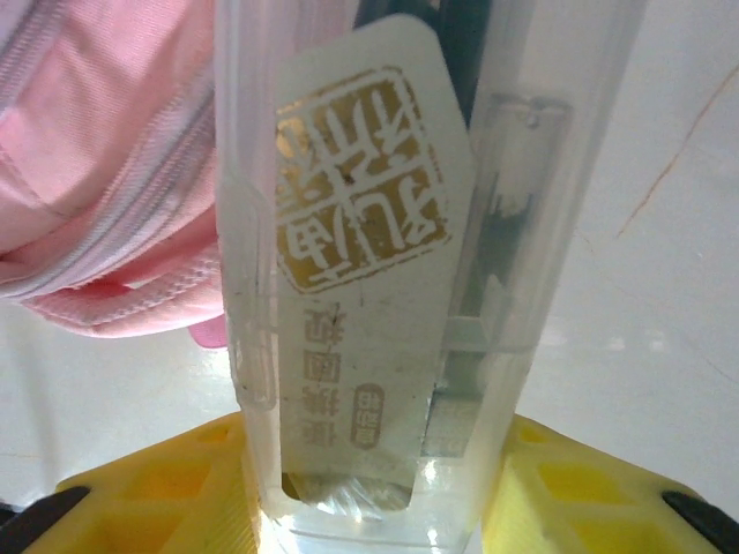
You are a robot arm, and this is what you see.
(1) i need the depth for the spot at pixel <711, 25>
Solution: 13.4 cm
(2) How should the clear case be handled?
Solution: Grip it gently by its sides so the thin plastic doesn't crack or pop open.
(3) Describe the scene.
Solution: A yellow gripper holds a clear plastic case containing a white item with gold characters and some dark items. A pink fabric bag with zippers lies to the left. The surface behind them is pale and shiny, with a few thin brownish lines.
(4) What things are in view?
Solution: Clear plastic case, white item with gold print, pink zippered bag, yellow gripper fingers, pale surface
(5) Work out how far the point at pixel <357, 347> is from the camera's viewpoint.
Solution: 7.1 cm
